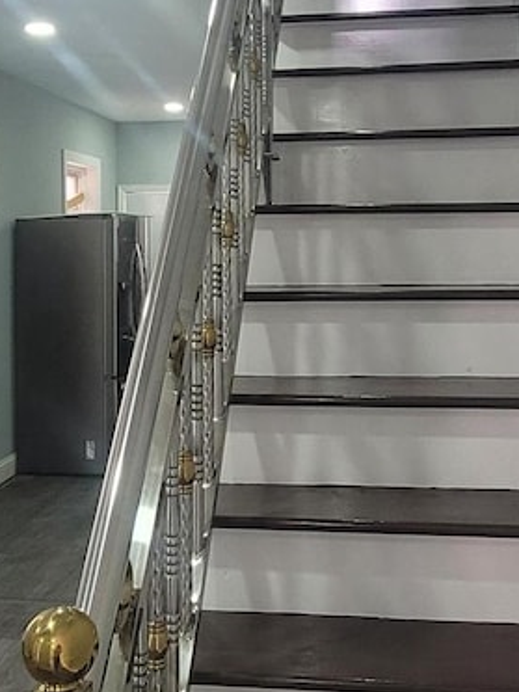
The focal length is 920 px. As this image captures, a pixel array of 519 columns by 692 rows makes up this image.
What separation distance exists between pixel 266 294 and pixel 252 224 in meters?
0.22

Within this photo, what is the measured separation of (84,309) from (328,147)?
381cm

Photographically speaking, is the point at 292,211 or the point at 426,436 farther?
the point at 292,211

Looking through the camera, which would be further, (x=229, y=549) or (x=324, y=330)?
(x=324, y=330)

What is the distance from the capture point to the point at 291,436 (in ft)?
6.70

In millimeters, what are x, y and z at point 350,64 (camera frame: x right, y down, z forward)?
(306, -947, 3021)

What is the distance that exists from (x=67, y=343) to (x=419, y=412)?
14.9 feet

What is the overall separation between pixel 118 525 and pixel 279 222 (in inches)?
55.9

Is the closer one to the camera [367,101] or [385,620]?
[385,620]

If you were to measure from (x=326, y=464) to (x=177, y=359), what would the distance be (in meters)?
0.70

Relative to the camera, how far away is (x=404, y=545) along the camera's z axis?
1.79 meters

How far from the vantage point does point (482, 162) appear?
256 cm

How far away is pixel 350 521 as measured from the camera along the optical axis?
5.83 feet

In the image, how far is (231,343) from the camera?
207cm

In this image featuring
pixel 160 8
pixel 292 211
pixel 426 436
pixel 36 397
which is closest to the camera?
pixel 426 436

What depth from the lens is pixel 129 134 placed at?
8563 millimetres

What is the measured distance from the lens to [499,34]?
298cm

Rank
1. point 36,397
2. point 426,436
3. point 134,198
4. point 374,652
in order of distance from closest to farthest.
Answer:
point 374,652 < point 426,436 < point 36,397 < point 134,198

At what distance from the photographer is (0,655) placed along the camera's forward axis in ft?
11.5

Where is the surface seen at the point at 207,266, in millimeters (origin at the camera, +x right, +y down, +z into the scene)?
(-101, -157, 1799)

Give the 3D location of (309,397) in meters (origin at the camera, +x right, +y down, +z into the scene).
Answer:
(0.11, 0.11, 2.01)

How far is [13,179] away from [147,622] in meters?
5.32

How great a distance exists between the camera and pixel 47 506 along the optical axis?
558cm
